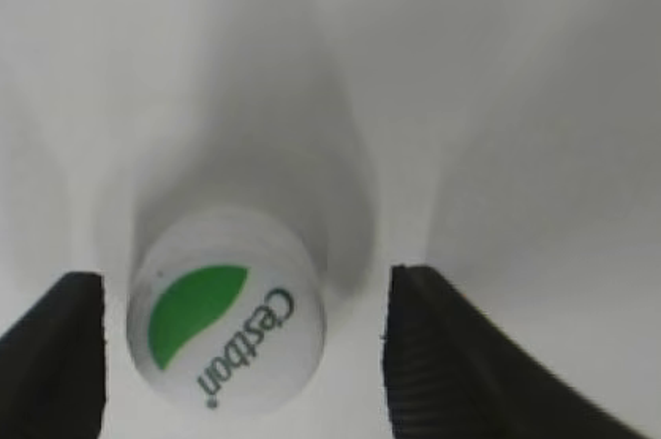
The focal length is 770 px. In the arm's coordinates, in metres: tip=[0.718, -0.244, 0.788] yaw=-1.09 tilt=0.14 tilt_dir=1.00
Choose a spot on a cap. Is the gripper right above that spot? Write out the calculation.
Cap: at (225, 332)
Where the gripper would land: (248, 327)
Error right in the picture ≈ -0.004 m
Error up in the picture ≈ 0.001 m
Picture right, in the arm's axes = (cos(yaw), sin(yaw)) = (cos(-1.09), sin(-1.09)) = (0.462, -0.887)
Picture up, in the arm's axes = (-sin(yaw), cos(yaw)) = (0.887, 0.462)
Move = error right · picture right + error up · picture up = -0.004 · (0.462, -0.887) + 0.001 · (0.887, 0.462) = (-0.001, 0.004) m
Goal = tip + move = (0.718, -0.244) + (-0.001, 0.004) = (0.717, -0.240) m
Distance to move = √((-0.001)² + 0.004²) = 0.004 m
Lined up (within 0.02 m)? 0.004 < 0.02, so yes
